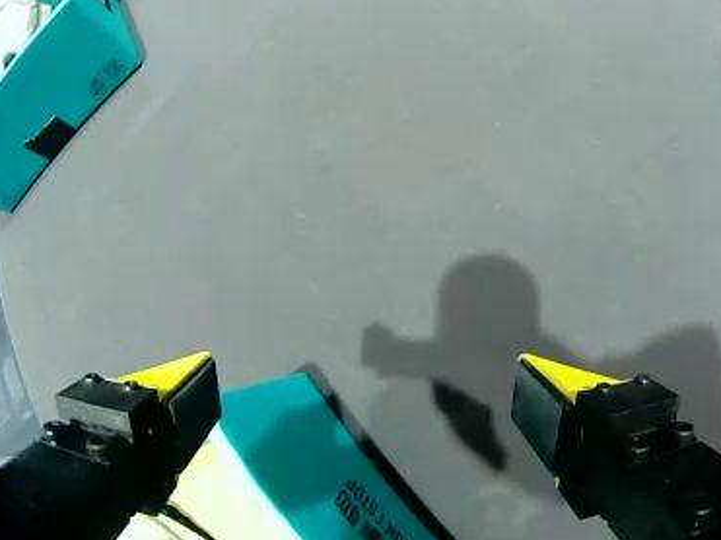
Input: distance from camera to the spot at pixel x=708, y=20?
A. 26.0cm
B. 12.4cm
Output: A
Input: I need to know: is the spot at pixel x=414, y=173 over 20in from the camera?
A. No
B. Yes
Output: A
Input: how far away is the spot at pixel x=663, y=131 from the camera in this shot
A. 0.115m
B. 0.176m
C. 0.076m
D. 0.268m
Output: D
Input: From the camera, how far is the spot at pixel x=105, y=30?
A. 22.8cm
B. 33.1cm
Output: B
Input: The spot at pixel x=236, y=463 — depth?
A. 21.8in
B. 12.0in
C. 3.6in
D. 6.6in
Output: D
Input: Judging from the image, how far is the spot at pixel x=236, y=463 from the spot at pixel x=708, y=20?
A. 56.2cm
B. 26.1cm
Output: A
